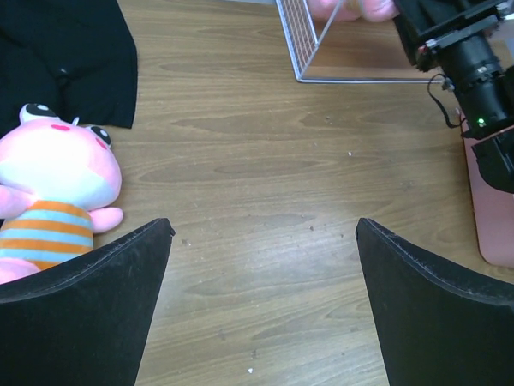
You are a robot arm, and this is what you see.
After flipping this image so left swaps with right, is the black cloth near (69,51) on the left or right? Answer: right
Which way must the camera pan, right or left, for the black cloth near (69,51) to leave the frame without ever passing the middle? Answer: right
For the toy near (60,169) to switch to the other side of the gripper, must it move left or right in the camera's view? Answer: right
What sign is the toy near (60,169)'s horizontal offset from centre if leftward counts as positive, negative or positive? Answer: positive
